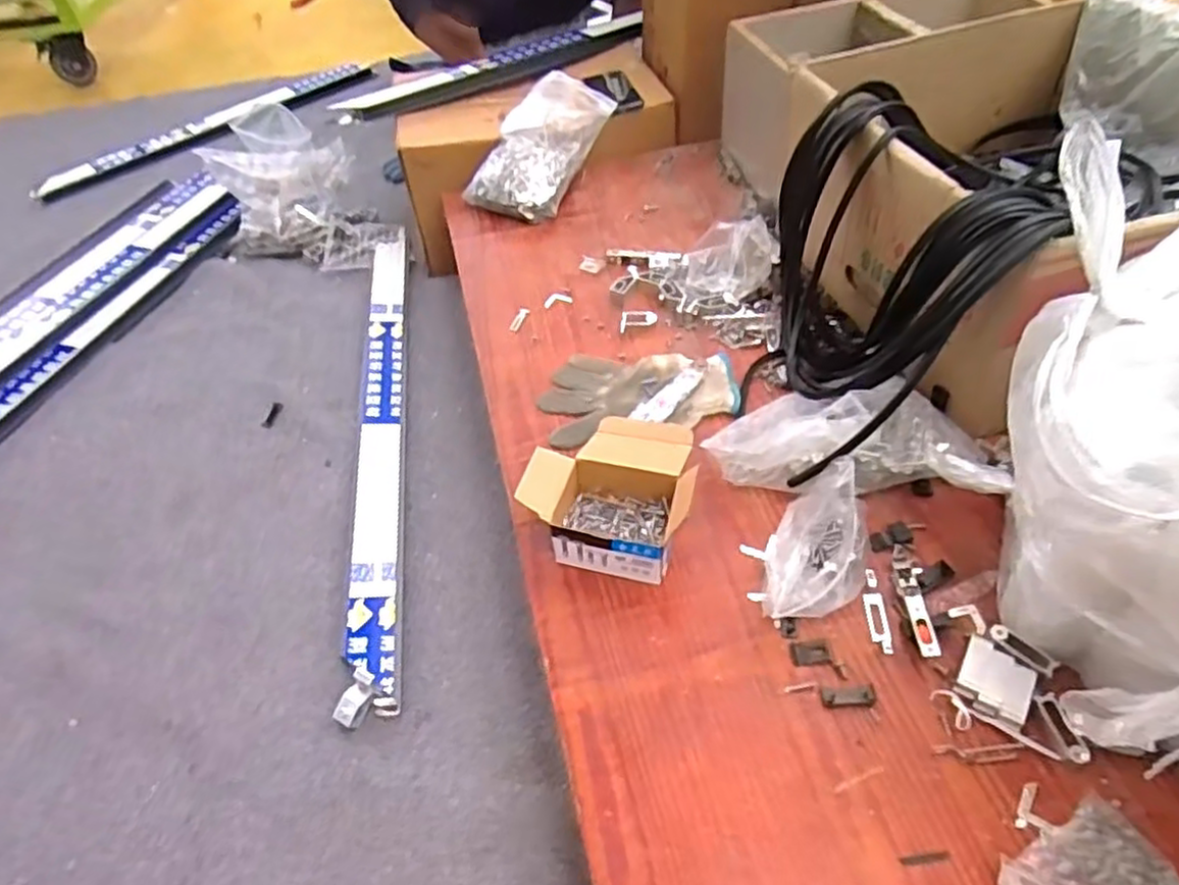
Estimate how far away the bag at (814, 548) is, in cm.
67.5
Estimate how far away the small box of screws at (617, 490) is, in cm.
75.7
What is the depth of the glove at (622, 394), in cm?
87.3
